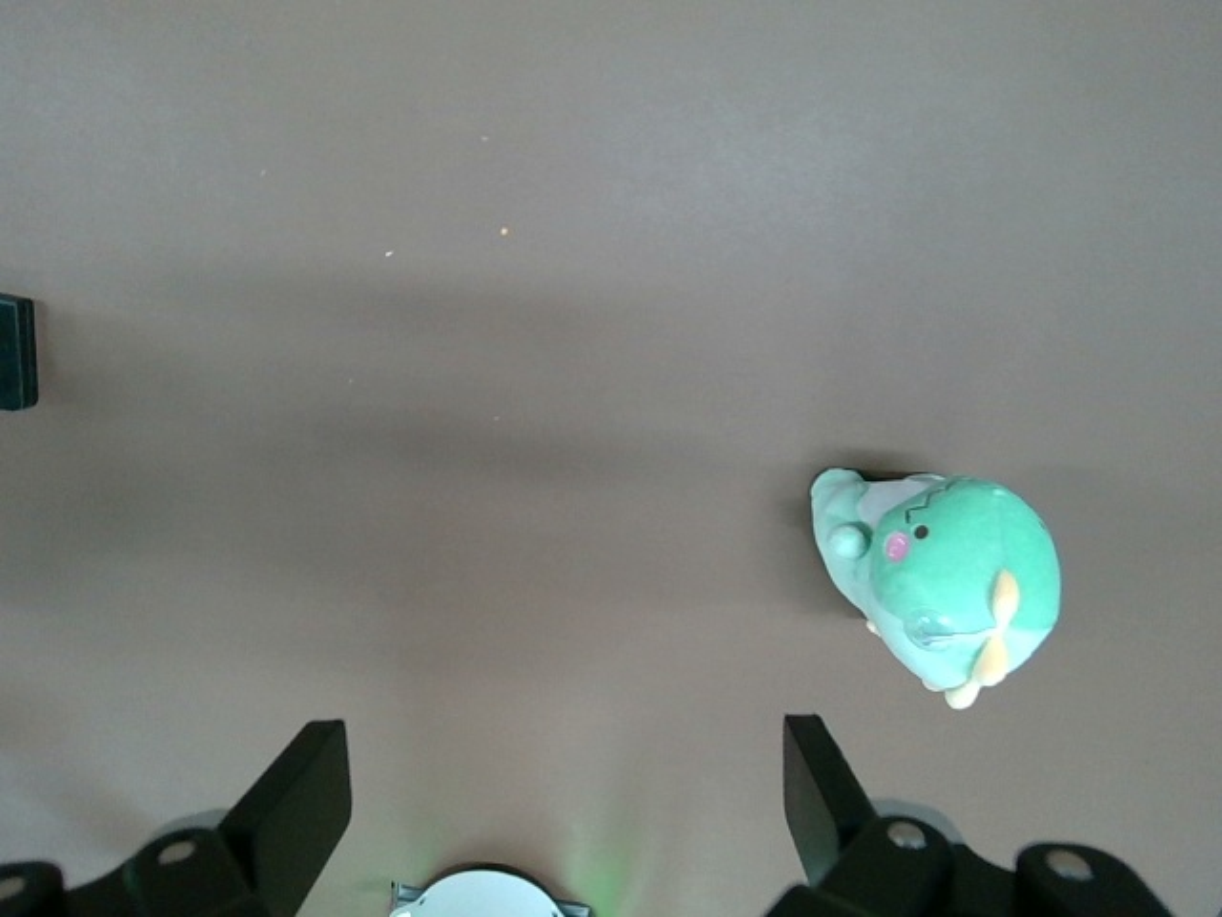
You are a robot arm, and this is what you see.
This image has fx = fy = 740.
In reality, the plush dinosaur is 0.110 metres wide.
The depth of the plush dinosaur is 0.399 metres.
